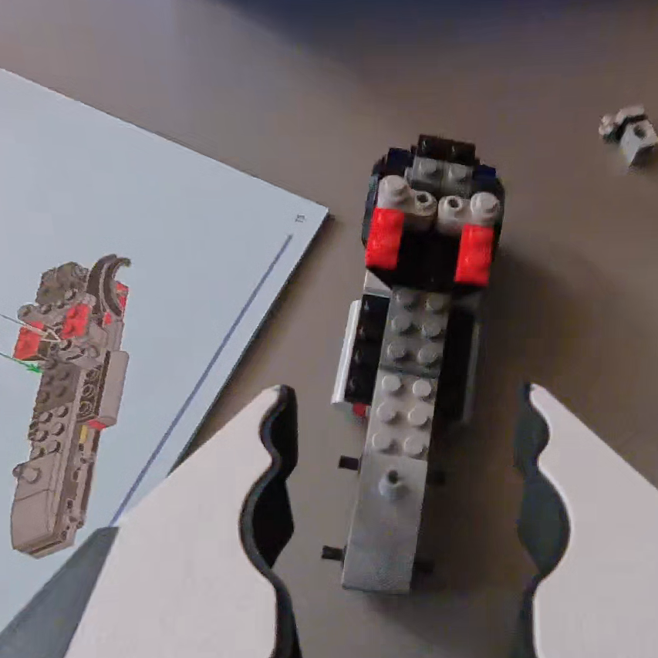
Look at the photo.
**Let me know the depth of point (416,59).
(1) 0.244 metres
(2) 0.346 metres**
1

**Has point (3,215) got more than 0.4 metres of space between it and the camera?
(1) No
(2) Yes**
1

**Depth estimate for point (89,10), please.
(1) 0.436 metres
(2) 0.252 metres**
2

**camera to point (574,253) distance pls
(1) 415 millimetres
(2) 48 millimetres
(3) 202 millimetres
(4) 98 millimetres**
3

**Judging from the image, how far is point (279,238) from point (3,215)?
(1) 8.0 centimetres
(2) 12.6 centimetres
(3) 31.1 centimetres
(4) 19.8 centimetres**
1

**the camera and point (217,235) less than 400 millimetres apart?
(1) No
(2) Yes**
2

